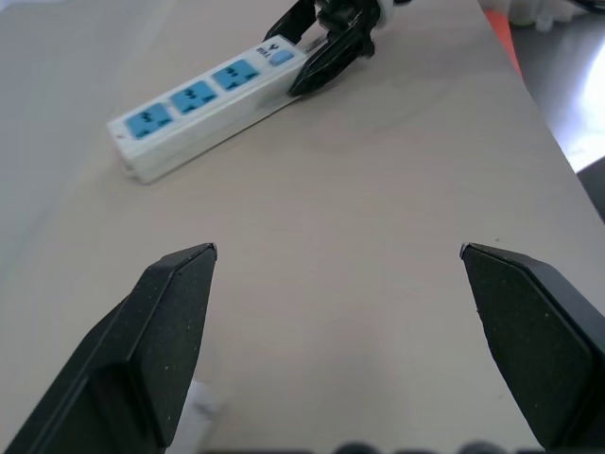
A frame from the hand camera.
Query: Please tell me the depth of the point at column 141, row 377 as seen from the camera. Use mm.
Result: 61 millimetres
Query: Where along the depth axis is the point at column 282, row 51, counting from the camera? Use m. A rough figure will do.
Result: 0.31 metres
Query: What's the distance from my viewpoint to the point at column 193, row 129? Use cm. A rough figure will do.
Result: 29 centimetres
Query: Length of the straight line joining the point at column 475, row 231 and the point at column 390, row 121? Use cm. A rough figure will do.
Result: 12 centimetres
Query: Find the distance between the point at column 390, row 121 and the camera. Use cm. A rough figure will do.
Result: 29 centimetres
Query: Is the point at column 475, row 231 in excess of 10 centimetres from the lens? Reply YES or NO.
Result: YES
